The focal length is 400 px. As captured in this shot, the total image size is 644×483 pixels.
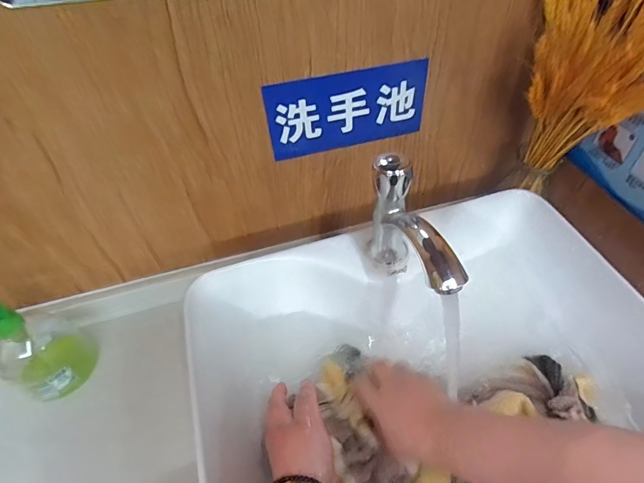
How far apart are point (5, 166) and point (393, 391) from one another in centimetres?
44.9

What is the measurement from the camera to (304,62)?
1.401 feet

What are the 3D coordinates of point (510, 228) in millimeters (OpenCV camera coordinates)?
(255, -17, 524)

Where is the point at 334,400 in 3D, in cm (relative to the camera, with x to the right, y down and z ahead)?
(1.4, 17.2, 43.4)

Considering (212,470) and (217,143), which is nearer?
(212,470)

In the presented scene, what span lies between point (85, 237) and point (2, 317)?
0.117 meters

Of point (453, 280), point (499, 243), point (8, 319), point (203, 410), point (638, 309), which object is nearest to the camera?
point (453, 280)

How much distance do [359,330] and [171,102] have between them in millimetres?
332

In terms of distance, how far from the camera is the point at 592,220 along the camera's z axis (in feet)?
1.814

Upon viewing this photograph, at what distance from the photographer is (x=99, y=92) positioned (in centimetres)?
39.9

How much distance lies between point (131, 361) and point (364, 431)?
0.311 meters

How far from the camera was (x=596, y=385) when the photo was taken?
0.436 metres

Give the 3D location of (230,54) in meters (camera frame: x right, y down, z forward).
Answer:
(-0.089, -0.185, 0.404)

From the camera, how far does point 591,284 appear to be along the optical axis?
17.80 inches

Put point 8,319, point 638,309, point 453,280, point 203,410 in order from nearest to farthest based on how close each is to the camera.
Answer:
point 453,280 < point 203,410 < point 638,309 < point 8,319

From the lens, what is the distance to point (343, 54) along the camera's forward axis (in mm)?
433

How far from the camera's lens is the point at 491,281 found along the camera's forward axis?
0.530 meters

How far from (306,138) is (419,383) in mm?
309

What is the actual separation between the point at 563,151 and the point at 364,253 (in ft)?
0.946

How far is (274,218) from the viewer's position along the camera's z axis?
578 millimetres

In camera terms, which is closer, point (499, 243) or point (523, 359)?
point (523, 359)

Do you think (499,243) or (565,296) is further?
(499,243)

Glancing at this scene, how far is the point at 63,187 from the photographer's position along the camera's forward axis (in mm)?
455
